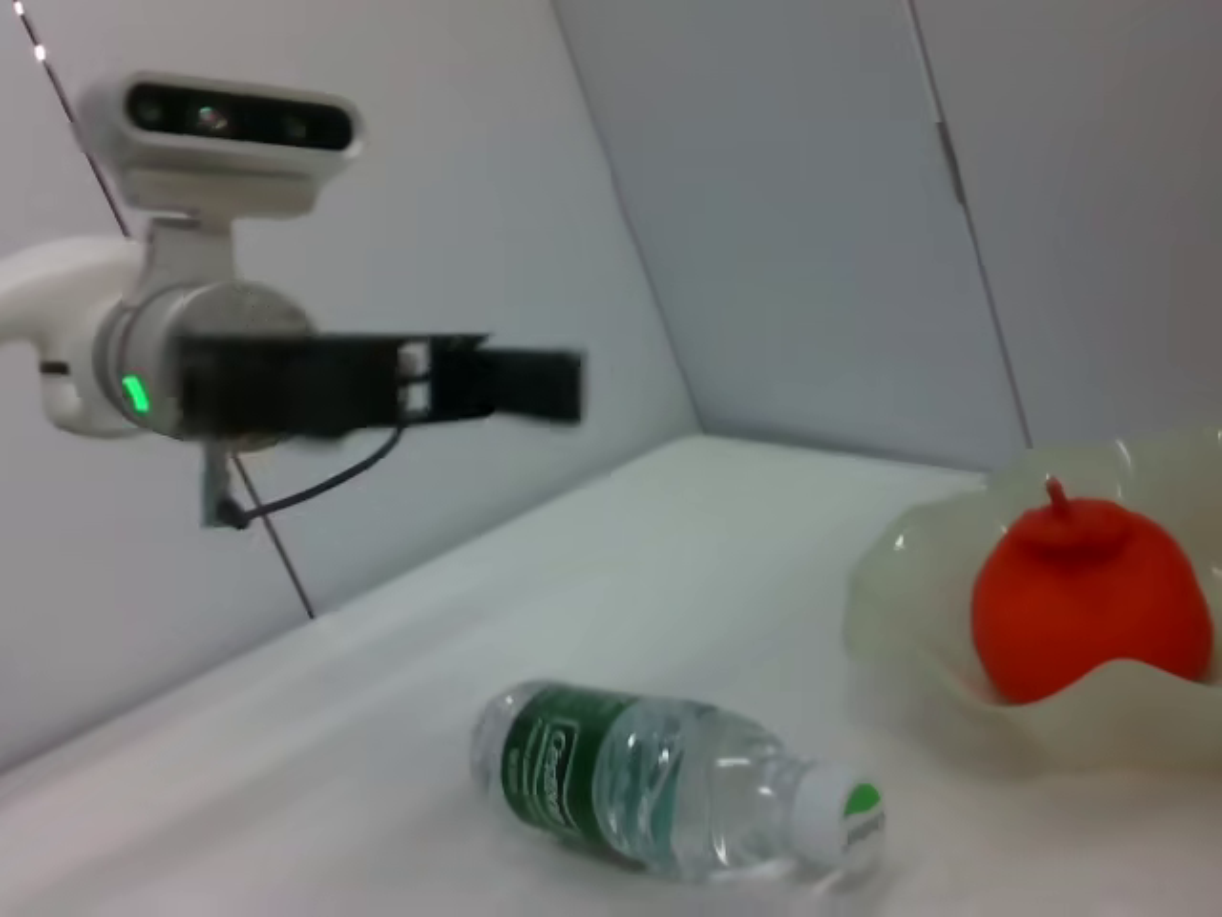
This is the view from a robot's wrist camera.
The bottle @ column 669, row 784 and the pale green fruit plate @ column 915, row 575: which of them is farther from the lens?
The pale green fruit plate
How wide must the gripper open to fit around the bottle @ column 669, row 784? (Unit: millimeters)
62 millimeters
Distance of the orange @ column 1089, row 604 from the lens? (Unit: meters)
0.424 meters
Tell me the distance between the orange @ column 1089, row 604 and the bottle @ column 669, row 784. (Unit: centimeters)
16.6 centimeters
